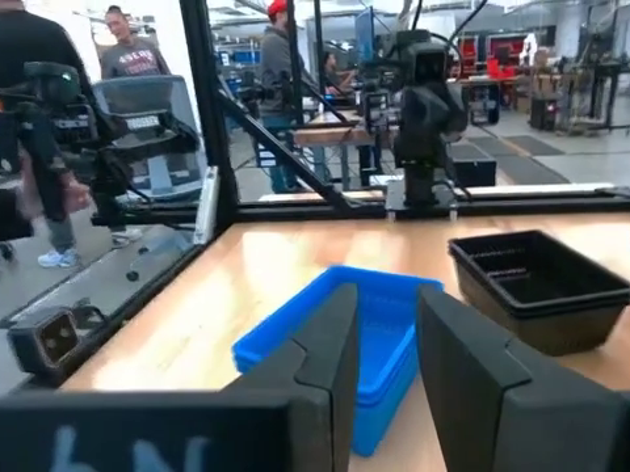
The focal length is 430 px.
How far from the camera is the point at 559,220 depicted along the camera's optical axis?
2.183 feet

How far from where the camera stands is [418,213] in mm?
735

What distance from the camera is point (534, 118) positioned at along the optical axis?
4.85 meters

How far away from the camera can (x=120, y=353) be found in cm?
45.5

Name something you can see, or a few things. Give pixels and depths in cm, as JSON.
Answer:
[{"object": "blue basket", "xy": [383, 325], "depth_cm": 41.5}, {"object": "black basket", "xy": [540, 283], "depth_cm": 46.0}]

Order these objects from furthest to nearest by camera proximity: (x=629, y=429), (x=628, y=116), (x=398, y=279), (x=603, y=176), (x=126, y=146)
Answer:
(x=628, y=116), (x=603, y=176), (x=126, y=146), (x=398, y=279), (x=629, y=429)

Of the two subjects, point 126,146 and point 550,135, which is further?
point 550,135

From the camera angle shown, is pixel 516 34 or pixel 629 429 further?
pixel 516 34

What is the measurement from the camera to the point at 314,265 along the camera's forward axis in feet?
1.98

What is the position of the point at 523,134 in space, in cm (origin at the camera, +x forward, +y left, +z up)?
(497.4, -253.8, 123.9)

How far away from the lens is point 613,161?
12.037 feet

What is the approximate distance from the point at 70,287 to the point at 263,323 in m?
2.60

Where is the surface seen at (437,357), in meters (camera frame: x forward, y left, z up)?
(0.089, -0.026, -0.026)

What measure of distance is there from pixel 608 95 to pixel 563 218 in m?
5.04

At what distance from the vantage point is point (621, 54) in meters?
4.33

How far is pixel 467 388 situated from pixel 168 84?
2.42 meters

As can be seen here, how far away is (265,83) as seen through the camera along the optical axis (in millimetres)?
2233

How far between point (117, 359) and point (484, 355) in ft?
1.48
